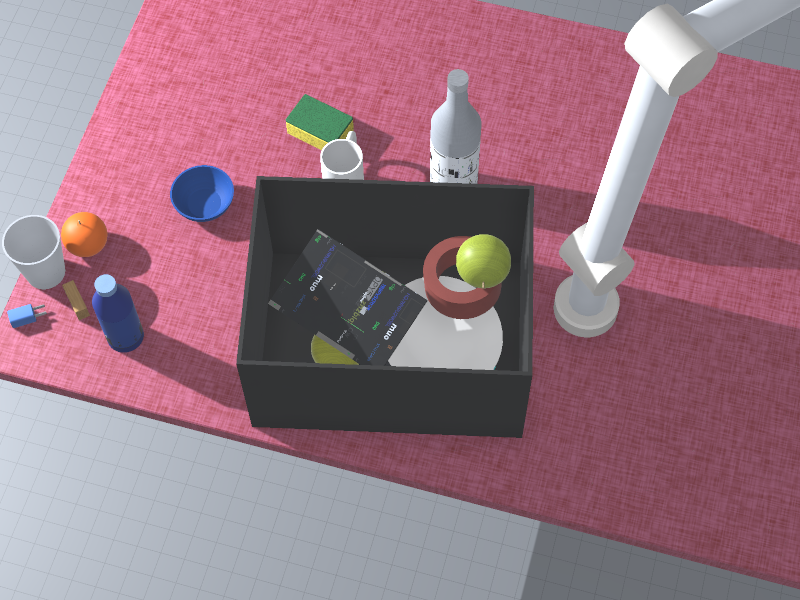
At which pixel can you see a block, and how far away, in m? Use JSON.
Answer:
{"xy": [76, 300], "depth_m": 2.285}

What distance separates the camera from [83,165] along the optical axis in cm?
243.2

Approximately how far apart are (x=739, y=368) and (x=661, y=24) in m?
0.696

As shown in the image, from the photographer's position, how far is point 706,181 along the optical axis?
7.893ft

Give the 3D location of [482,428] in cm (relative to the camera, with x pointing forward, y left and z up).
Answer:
(217.9, -12.0, -18.7)

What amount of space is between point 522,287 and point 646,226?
26.0cm

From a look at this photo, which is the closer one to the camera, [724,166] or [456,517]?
[724,166]

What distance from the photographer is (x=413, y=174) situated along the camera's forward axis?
241.7 cm

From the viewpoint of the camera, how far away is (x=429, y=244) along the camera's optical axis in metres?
2.300

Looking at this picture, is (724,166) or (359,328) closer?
(359,328)

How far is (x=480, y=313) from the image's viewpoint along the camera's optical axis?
217.7 cm

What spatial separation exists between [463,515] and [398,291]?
3.017 ft

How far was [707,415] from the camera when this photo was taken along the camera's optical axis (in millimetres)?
2217

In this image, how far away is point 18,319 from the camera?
7.474 feet

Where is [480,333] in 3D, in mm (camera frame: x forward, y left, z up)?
(2208, -119, -49)

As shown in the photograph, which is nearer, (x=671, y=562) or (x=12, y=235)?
(x=12, y=235)

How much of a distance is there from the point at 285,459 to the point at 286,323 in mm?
749

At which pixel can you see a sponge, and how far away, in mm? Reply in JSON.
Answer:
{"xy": [318, 122], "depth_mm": 2418}

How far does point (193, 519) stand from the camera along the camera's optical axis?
2.926 m
